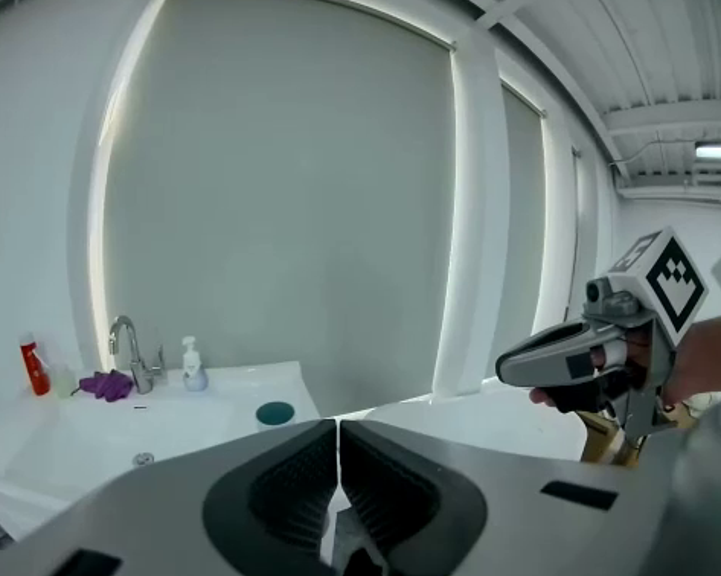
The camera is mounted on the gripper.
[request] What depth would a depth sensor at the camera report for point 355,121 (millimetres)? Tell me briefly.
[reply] Looks like 881 mm.
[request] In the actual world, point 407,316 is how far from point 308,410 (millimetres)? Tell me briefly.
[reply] Estimated: 670 mm.
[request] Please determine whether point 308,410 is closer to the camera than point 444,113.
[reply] Yes.
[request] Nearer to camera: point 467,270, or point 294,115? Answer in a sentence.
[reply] It's point 294,115.
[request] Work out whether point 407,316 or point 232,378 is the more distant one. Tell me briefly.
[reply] Point 407,316.
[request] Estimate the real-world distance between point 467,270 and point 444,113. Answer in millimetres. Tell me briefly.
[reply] Estimated: 851 mm.
